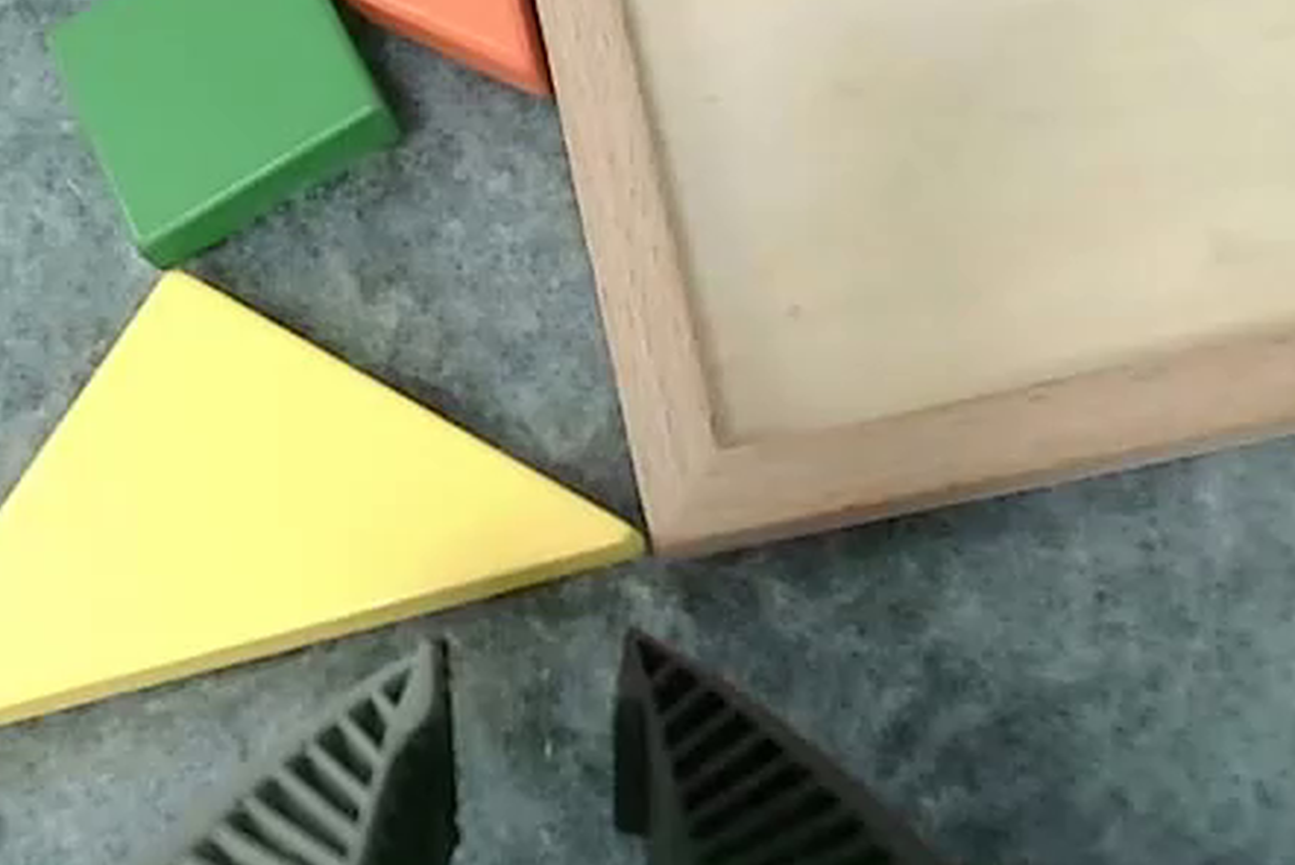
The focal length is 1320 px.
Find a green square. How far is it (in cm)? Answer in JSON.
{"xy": [218, 86], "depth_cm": 16.2}
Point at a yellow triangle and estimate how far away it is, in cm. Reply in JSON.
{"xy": [238, 497], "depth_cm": 15.0}
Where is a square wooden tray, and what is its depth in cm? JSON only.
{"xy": [1038, 130], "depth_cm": 15.5}
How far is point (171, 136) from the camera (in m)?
0.16
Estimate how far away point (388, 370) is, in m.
0.16
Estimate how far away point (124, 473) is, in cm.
15.2
